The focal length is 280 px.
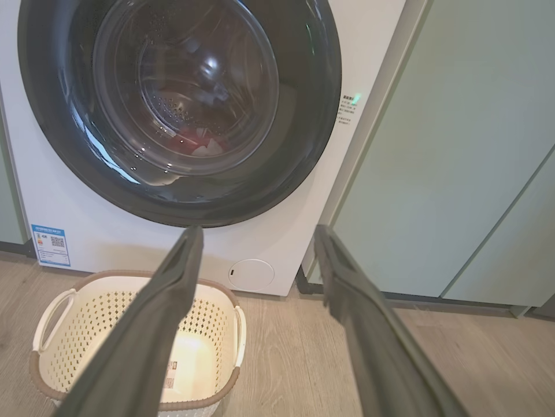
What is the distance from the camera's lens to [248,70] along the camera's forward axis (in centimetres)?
45.2

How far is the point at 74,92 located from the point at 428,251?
32.39 inches

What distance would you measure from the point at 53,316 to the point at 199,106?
16.22 inches

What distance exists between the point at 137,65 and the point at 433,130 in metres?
0.54

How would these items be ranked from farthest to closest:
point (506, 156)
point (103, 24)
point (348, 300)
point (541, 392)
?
point (541, 392) > point (506, 156) > point (103, 24) > point (348, 300)

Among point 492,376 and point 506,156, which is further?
point 492,376

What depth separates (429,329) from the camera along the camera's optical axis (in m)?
0.84

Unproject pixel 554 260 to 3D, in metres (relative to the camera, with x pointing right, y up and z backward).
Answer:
(0.790, -0.149, -0.806)

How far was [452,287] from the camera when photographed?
2.712 ft

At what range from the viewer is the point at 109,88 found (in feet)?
1.50

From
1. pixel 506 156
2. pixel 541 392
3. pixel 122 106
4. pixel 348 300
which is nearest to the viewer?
pixel 348 300

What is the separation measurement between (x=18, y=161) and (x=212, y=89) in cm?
39.1

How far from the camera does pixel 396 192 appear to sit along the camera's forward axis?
24.10 inches

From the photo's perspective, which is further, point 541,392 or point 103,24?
point 541,392

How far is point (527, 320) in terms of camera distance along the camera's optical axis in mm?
1003

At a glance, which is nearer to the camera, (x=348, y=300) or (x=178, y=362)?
(x=348, y=300)

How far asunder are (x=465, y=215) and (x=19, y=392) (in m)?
0.95

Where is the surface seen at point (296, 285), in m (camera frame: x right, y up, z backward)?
(0.056, -0.225, -0.846)

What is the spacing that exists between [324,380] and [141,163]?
0.58m

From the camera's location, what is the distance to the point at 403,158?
56.7cm

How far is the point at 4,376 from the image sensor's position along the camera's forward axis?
0.47m

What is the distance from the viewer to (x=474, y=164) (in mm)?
594

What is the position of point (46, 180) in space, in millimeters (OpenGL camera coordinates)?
(-444, 53, -520)
